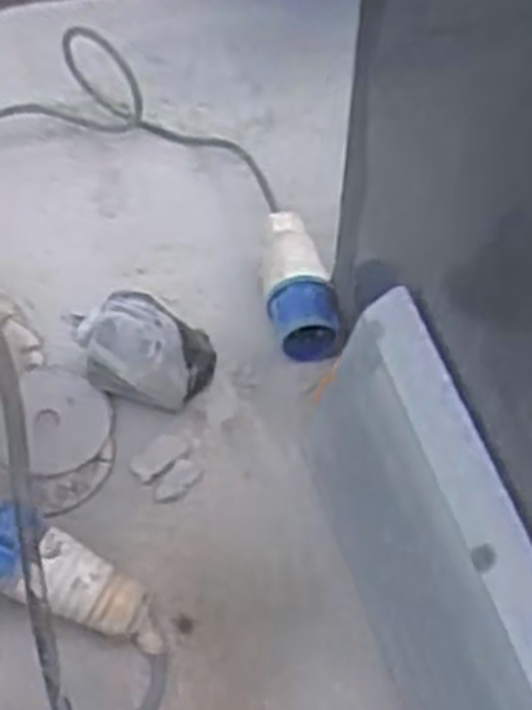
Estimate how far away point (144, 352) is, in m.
0.707
